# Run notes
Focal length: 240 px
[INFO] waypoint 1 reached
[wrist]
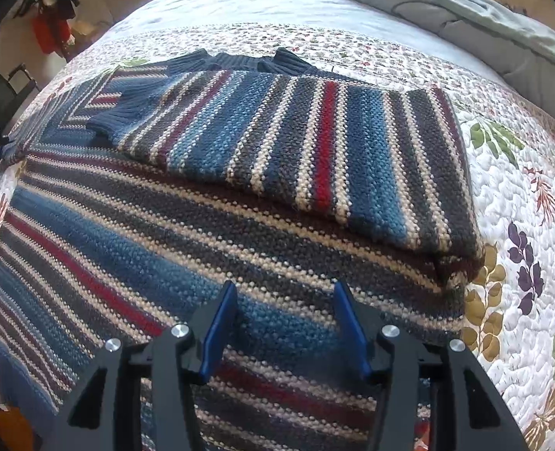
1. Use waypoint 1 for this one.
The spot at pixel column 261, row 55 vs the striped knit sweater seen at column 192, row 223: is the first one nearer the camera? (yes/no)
No
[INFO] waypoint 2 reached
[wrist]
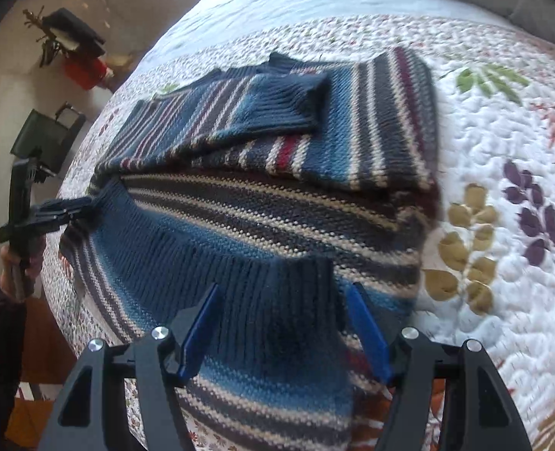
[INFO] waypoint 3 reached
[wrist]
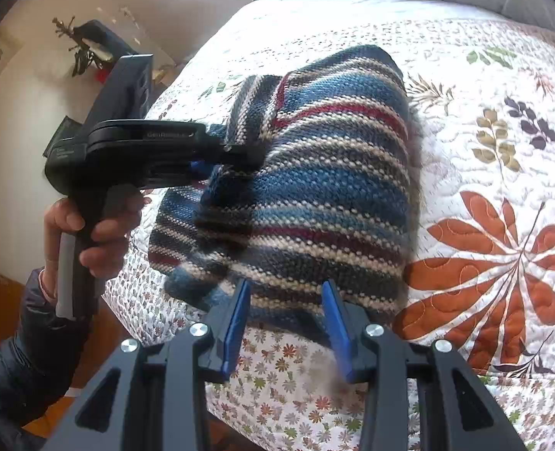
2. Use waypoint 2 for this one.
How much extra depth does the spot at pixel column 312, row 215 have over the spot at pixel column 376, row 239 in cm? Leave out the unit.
2.4
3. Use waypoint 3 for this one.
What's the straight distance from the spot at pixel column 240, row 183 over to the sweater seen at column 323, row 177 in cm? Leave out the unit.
7.3
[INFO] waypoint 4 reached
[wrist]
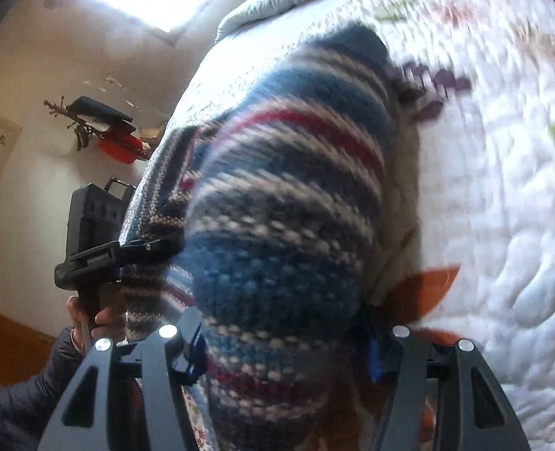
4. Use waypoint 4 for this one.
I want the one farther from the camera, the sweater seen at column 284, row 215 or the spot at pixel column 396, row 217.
spot at pixel column 396, row 217
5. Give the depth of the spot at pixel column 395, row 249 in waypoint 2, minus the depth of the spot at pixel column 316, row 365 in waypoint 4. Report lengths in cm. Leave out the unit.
6.6
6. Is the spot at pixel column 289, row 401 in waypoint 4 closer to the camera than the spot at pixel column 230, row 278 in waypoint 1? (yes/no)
Yes
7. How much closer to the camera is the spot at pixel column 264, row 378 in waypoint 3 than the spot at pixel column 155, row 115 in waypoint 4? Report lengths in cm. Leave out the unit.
228.8
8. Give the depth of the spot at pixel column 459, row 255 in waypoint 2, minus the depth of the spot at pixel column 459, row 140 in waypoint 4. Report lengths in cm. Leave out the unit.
2.5
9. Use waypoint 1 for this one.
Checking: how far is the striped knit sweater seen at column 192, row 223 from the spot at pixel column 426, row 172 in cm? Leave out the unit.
16.7
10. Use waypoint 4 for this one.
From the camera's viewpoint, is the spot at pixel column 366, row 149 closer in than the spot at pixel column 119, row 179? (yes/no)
Yes
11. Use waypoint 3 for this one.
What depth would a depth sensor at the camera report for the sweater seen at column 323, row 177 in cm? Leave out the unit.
15.0
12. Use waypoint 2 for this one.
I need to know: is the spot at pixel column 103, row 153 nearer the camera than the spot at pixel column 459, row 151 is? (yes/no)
No
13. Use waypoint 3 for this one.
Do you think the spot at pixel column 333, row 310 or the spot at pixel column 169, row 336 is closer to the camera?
spot at pixel column 333, row 310
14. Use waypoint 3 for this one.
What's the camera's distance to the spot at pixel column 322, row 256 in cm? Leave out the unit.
14.3
